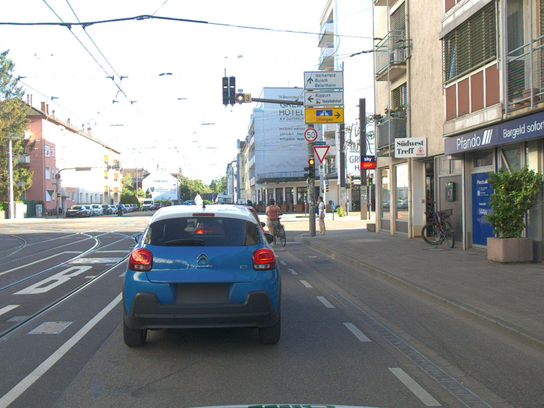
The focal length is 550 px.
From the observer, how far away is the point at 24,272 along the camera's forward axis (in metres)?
12.2

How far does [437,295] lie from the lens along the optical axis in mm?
8502

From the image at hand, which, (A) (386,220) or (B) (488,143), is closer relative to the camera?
(B) (488,143)

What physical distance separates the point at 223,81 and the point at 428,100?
8.97 meters

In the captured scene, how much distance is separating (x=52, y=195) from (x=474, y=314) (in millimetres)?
61231

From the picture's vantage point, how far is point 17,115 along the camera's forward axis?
5743cm

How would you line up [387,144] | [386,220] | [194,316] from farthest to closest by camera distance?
[386,220]
[387,144]
[194,316]

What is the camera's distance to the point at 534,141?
11786 millimetres

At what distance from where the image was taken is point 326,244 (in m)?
18.0

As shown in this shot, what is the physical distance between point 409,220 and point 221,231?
14.4 meters

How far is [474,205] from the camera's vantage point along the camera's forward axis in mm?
14765

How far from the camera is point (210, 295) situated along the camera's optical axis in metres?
5.49

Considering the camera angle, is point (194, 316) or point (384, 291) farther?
point (384, 291)

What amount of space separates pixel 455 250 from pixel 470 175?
1.98 meters

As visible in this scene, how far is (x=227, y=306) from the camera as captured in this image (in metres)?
5.51

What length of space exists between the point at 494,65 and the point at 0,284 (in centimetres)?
1121

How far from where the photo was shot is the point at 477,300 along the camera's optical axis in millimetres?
7820

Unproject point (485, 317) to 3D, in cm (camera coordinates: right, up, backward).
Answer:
(271, -137, -702)

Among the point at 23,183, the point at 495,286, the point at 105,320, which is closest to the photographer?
the point at 105,320

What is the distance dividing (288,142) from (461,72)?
60852 mm

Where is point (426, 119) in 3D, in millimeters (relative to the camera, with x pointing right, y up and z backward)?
(4970, 2587, -17790)

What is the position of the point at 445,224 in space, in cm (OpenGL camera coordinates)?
(490, -56, -1557)

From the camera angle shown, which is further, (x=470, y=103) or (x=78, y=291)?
(x=470, y=103)
